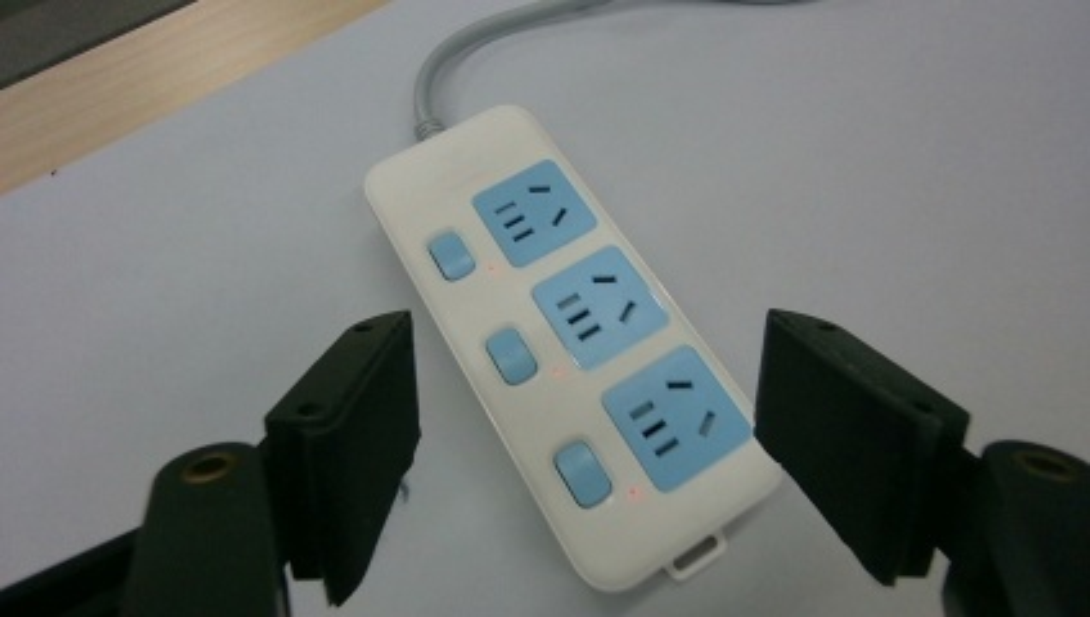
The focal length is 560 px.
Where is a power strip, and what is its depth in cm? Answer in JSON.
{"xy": [610, 397], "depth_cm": 17.1}
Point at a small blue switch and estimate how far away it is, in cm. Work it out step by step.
Pixel: (577, 464)
Edges: (567, 445), (598, 501)
Span in pixels = √((598 − 567)² + (501 − 445)²) = 64 px
Physical span ≈ 1.8 cm
Distance from the camera = focal length × physical span / span in pixels = 560 × 1.8 / 64 = 15.8 cm
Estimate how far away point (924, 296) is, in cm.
21.6
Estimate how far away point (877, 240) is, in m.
0.226
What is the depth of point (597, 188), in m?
0.237
